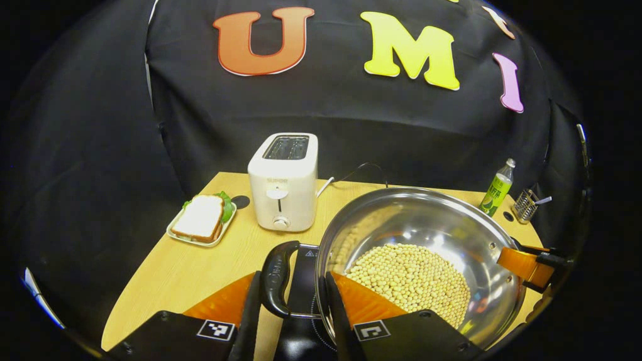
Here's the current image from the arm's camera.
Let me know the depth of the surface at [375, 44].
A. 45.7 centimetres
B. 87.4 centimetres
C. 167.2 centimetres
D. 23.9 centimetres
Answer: A.
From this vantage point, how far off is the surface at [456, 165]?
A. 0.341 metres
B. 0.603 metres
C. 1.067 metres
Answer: B.
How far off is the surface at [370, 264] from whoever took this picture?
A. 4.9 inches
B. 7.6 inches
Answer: B.
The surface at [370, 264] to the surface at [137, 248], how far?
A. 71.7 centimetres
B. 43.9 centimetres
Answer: A.
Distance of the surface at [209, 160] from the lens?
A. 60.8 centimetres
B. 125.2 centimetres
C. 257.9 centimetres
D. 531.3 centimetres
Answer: A.
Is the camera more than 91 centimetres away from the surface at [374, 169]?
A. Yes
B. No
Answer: B.
